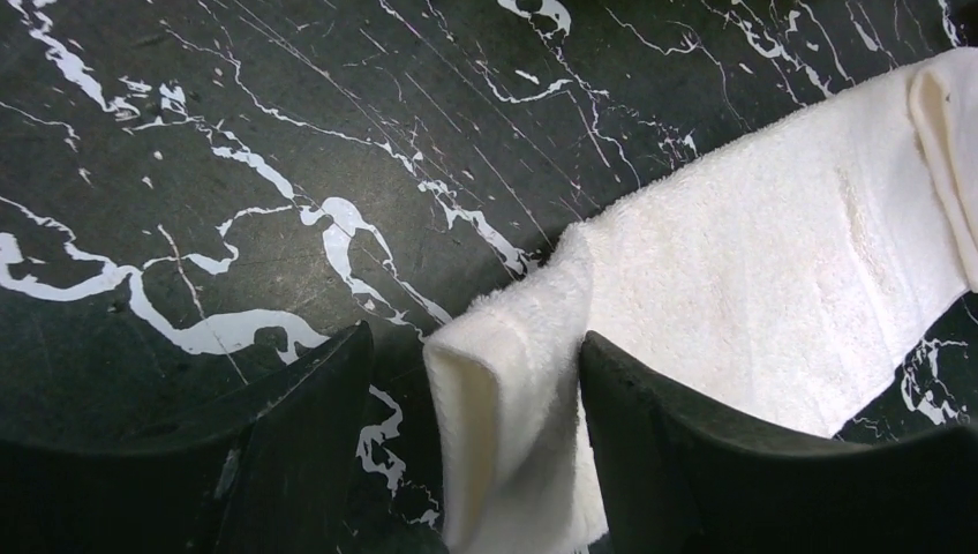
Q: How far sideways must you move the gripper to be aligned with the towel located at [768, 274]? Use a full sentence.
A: With respect to the gripper tips, the lateral displacement of the towel is 14.0 cm to the right.
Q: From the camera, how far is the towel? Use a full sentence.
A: The z-distance from the camera to the towel is 23.8 cm.
